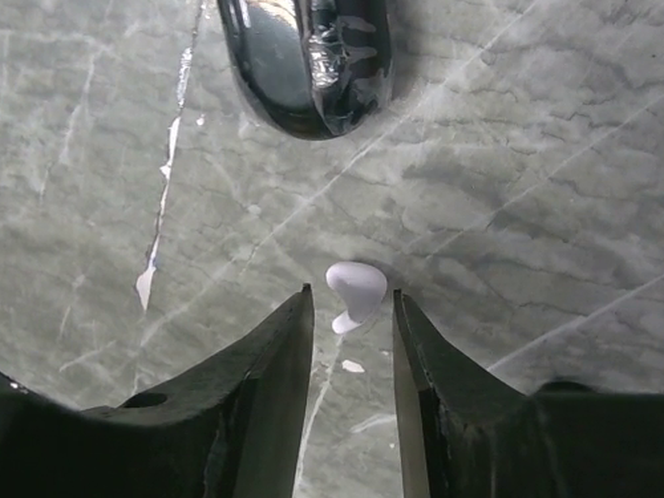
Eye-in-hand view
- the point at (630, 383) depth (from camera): 14.7 cm
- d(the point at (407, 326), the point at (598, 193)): 6.0 cm
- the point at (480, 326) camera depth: 15.8 cm
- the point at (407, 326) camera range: 11.5 cm
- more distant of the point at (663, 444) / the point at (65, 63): the point at (65, 63)
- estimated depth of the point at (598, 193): 12.6 cm
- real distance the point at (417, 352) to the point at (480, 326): 6.6 cm
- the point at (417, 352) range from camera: 9.9 cm
